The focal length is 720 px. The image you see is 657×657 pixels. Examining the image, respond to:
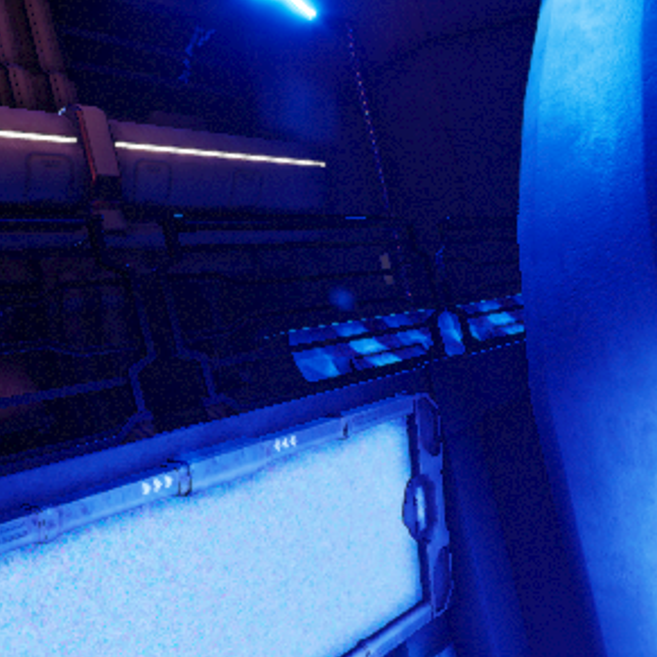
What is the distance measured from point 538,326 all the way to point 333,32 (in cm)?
915

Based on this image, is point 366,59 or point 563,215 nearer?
point 563,215

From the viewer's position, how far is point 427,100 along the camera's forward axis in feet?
39.3

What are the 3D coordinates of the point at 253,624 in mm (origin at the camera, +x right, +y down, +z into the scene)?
(-389, 1586, 3769)

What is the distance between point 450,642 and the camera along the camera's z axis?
5628 millimetres

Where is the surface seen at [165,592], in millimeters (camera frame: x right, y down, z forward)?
(-762, 1260, 3378)

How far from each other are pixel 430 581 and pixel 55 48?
9.75 metres

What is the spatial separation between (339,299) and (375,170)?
9.24ft

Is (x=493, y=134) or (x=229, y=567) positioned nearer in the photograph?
(x=229, y=567)

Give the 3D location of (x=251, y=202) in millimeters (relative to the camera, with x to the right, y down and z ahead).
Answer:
(-1242, -2069, 12346)

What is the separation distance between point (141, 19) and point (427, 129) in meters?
5.26

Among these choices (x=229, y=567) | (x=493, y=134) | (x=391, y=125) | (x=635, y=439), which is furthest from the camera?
(x=391, y=125)

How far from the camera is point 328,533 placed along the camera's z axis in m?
4.23

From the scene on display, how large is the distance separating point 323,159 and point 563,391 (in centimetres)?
911

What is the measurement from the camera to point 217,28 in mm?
14069

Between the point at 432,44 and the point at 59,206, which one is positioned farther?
the point at 432,44

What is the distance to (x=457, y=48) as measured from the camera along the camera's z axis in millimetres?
11848

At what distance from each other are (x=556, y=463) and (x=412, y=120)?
8020mm

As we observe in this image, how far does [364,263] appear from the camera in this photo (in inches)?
520

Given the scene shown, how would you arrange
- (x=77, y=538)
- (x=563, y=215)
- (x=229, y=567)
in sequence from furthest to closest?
(x=563, y=215) → (x=229, y=567) → (x=77, y=538)

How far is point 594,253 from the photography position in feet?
17.9

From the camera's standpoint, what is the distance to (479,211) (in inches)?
460

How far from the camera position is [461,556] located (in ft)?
18.4
